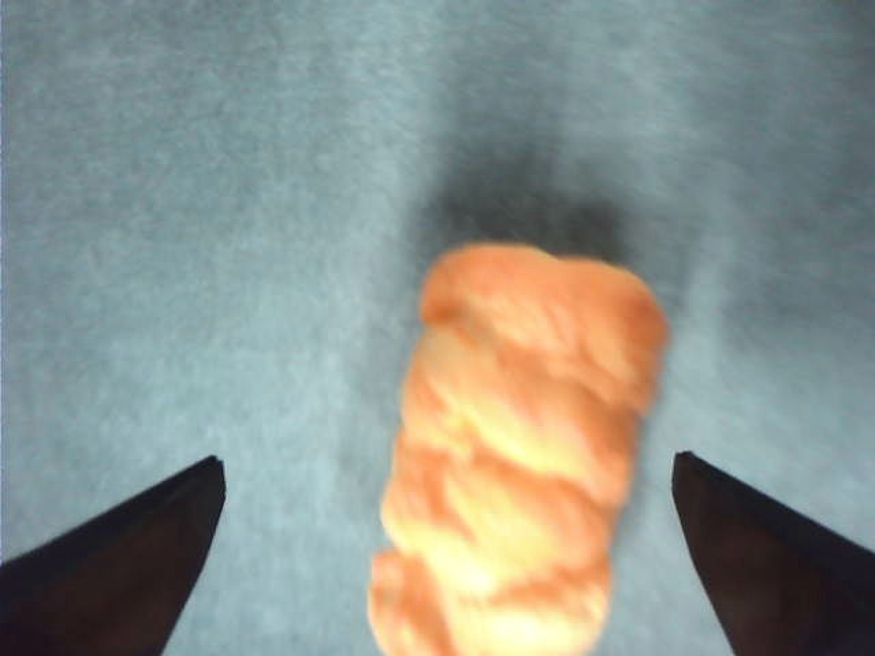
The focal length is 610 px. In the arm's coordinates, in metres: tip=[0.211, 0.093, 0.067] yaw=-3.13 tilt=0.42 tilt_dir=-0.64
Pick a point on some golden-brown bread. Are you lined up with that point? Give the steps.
Golden-brown bread: at (527, 453)
Spot straight below the gripper: (463, 463)
Offset right in the picture: about 0.013 m
Offset up in the picture: about 0.003 m
Picture right, in the arm's axes = (cos(yaw), sin(yaw)) = (cos(-3.13), sin(-3.13)) = (-1.000, -0.012)
Picture up, in the arm's axes = (-sin(yaw), cos(yaw)) = (0.012, -1.000)
Move = offset right * picture right + offset up * picture up = 0.013 * (-1.000, -0.012) + 0.003 * (0.012, -1.000) = (-0.013, -0.003) m
Target = tip + move = (0.211, 0.093) + (-0.013, -0.003) = (0.198, 0.090) m
Distance to move = sqrt((-0.013)^2 + (-0.003)^2) = 0.013 m
Lined up (within 0.02 m)? 0.013 < 0.02, so yes
